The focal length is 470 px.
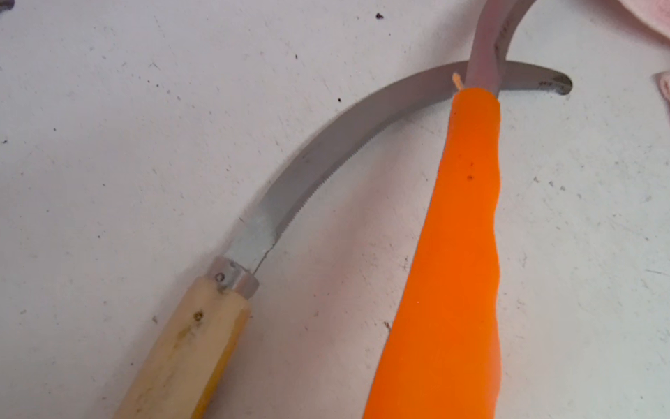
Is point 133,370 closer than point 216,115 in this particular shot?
Yes

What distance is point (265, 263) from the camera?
175 millimetres

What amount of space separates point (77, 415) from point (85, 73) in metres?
0.125

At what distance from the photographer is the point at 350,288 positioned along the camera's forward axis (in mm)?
170

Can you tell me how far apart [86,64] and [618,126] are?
0.728ft

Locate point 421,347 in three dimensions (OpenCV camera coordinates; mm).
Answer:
(18, 26, 91)

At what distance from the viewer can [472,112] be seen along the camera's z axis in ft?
0.451

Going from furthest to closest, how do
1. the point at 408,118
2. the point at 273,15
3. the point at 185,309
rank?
the point at 273,15 > the point at 408,118 > the point at 185,309

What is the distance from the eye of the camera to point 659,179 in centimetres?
18.5

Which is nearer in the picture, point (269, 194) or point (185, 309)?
point (185, 309)

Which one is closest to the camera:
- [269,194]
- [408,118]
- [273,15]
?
[269,194]

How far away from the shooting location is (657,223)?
0.176 m

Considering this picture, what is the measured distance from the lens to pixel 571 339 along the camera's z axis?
0.158 m

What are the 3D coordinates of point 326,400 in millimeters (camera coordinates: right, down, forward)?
(-3, 61, 154)

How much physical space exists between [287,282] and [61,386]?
0.256ft

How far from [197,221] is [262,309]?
4.0 cm

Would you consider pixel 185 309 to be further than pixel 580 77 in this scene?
No

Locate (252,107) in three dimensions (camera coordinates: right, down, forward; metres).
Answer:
(-0.031, -0.037, 0.203)

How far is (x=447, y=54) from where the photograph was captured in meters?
0.213

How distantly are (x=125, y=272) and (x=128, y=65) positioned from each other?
8.3cm

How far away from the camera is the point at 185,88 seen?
0.208 meters

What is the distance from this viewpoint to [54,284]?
17.5cm

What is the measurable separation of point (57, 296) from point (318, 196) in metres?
0.095
